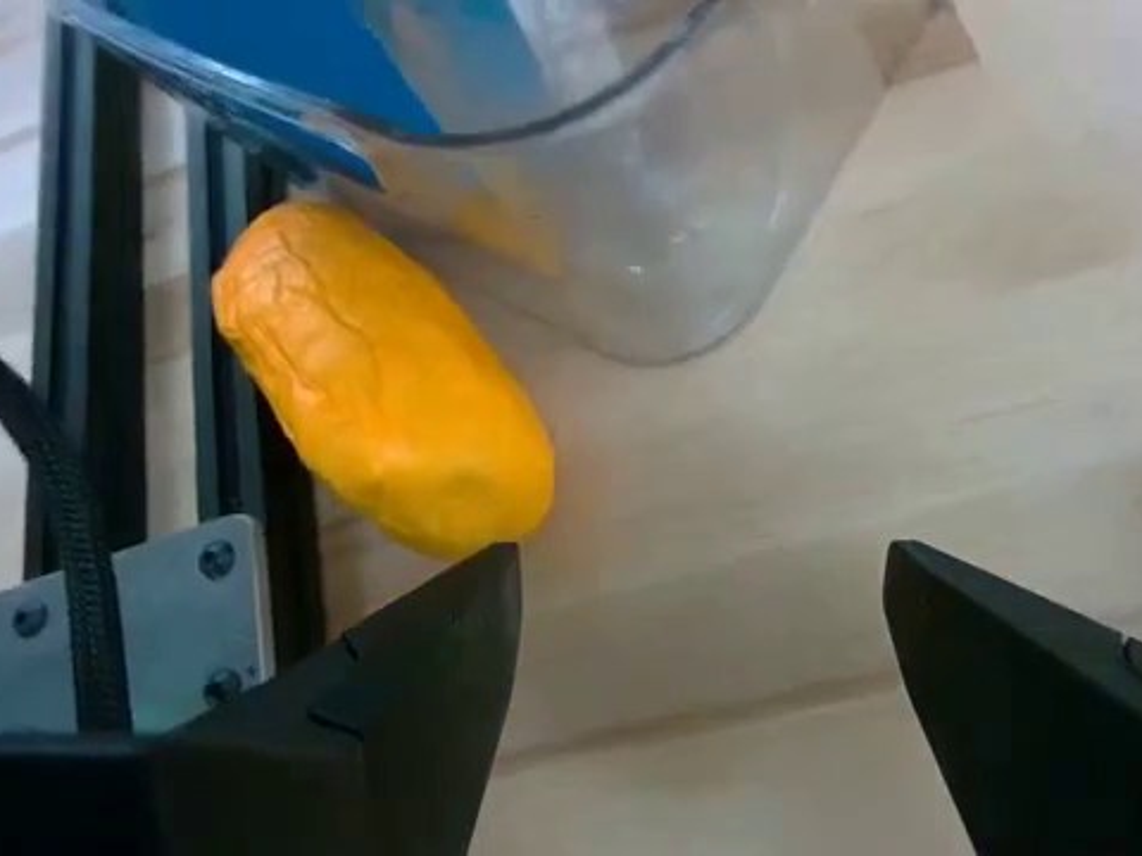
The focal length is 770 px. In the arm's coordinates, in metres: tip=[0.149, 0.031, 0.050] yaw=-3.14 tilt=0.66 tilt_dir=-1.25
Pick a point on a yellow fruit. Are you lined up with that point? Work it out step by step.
Yellow fruit: at (405, 414)
Where the gripper would land if lowered vertically: (754, 599)
Error right in the image ≈ -0.067 m
Error up in the image ≈ 0.035 m
Image right, in the arm's axes = (cos(yaw), sin(yaw)) = (cos(-3.14), sin(-3.14)) = (-1.000, -0.002)
Image up, in the arm's axes = (-sin(yaw), cos(yaw)) = (0.002, -1.000)
Move = error right × image right + error up × image up = -0.067 × (-1.000, -0.002) + 0.035 × (0.002, -1.000) = (0.067, -0.035) m
Goal = tip + move = (0.149, 0.031) + (0.067, -0.035) = (0.216, -0.004) m
Distance to move = √(0.067² + (-0.035)²) = 0.076 m
Lined up (within 0.02 m)? 0.076 ≥ 0.02, so no
